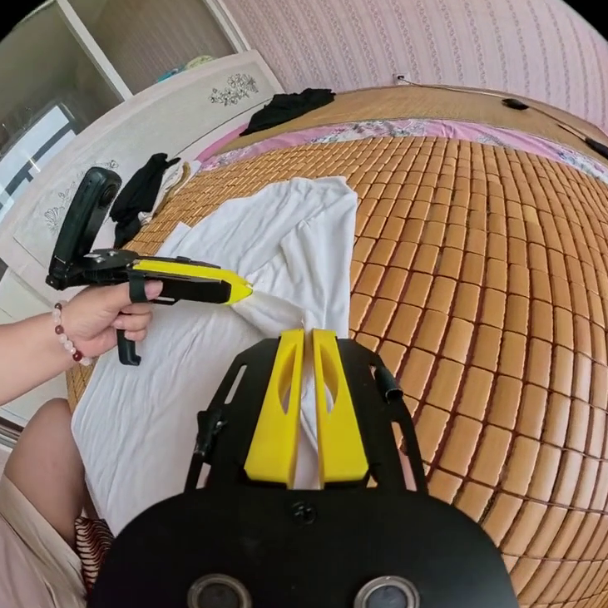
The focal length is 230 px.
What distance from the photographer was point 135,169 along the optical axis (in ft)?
2.654

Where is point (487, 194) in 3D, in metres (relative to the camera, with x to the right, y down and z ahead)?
(0.237, -0.150, 0.231)

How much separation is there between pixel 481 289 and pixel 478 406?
0.103m

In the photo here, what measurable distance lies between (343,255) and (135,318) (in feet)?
0.737

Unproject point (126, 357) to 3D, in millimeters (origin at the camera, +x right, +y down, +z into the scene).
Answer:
(-192, 52, 203)

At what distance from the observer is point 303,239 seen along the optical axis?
11.22 inches

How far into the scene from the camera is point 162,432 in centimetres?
19.4

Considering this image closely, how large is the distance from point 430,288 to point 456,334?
0.166 ft

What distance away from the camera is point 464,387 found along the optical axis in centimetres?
13.3

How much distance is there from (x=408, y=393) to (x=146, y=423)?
0.888 ft

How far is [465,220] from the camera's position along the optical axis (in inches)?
8.55

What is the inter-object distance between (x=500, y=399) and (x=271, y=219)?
352 millimetres

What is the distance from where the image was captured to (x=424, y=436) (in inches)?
4.87

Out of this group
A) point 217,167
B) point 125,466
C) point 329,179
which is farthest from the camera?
point 217,167

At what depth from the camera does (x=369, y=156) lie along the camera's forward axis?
38.5cm

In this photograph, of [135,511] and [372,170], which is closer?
[135,511]

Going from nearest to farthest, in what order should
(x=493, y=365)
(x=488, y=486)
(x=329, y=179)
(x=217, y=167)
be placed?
1. (x=488, y=486)
2. (x=493, y=365)
3. (x=329, y=179)
4. (x=217, y=167)

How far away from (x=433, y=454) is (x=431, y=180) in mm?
327

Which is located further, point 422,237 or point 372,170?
point 372,170

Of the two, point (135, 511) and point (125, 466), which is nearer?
point (135, 511)

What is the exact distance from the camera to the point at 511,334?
13.7 cm

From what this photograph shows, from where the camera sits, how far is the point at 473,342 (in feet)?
0.485

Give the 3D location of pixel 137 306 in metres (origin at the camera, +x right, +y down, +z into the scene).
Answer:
(-0.163, -0.001, 0.196)
